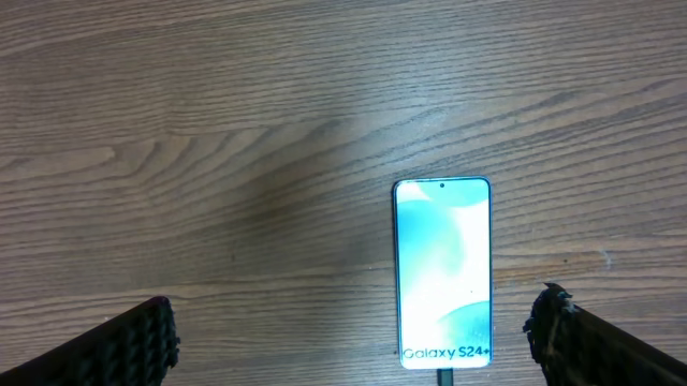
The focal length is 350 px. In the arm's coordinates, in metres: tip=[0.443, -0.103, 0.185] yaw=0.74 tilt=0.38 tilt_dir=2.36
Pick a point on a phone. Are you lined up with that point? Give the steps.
Phone: pixel (442, 205)
Spot straight below the gripper: (347, 216)
Error right in the picture ≈ 0.074 m
Error up in the picture ≈ 0.011 m
Picture right, in the arm's axes = (cos(yaw), sin(yaw)) = (cos(0.74), sin(0.74)) = (0.738, 0.674)
Picture up, in the arm's axes = (-sin(yaw), cos(yaw)) = (-0.674, 0.738)
Move = error right · picture right + error up · picture up = 0.074 · (0.738, 0.674) + 0.011 · (-0.674, 0.738) = (0.047, 0.058) m
Target = tip + move = (0.443, -0.103) + (0.047, 0.058) = (0.490, -0.045) m
Distance to move = √(0.047² + 0.058²) = 0.075 m
Lined up (within 0.02 m)? 0.075 ≥ 0.02, so no
